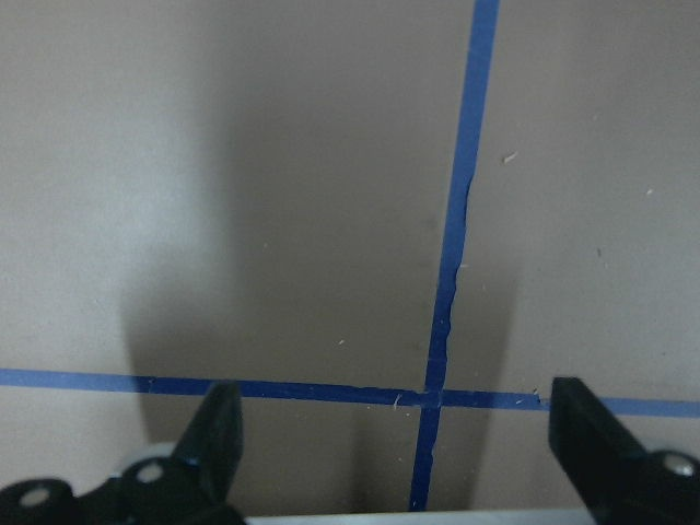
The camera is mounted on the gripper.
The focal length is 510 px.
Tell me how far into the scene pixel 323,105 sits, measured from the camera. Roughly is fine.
About 22cm from the camera.
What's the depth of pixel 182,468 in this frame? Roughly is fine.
It's roughly 11cm from the lens.
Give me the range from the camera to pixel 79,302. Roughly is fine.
Close to 24cm.
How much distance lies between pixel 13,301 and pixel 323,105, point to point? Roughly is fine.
It's about 18cm.
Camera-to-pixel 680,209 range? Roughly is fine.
The depth is 23cm.
